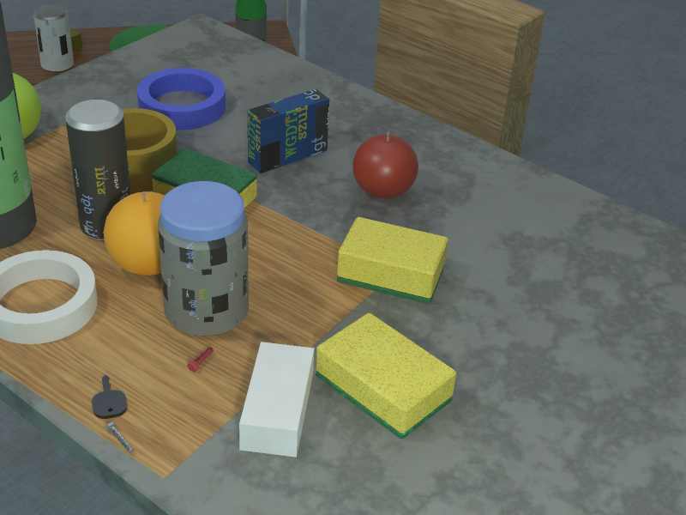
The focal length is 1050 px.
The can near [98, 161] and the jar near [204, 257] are 0.18 meters apart.
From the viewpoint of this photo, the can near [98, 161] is 0.98 meters away.
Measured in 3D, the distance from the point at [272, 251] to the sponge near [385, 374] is 0.23 meters.
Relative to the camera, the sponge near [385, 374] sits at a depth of 0.87 meters.
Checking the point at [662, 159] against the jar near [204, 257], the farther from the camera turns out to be the point at [662, 159].
